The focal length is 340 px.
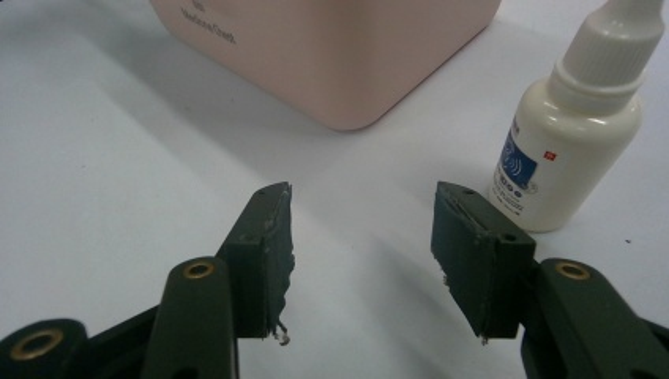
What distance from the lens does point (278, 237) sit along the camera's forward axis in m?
0.08

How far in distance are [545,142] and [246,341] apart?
0.11m

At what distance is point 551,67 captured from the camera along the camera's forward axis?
0.602 ft

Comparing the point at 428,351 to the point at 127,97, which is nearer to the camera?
the point at 428,351

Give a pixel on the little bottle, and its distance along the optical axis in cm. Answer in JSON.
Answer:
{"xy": [578, 133], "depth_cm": 9.2}

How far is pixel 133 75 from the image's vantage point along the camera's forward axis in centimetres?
24.3

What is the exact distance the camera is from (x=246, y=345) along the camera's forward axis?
0.12 metres

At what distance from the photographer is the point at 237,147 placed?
7.17 inches

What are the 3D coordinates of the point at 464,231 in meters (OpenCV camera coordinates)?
(0.030, 0.010, 0.080)

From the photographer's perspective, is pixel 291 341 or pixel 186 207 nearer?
pixel 291 341

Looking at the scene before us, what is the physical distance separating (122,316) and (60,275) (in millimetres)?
45

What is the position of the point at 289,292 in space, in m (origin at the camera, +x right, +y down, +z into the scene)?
(-0.017, 0.040, 0.131)

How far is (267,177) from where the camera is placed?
0.17 metres

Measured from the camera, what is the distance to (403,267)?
0.13 m

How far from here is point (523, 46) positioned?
0.20m

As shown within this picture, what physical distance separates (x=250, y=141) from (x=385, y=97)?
7.4cm

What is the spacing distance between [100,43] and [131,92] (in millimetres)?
95

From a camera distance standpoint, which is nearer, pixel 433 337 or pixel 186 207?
pixel 433 337
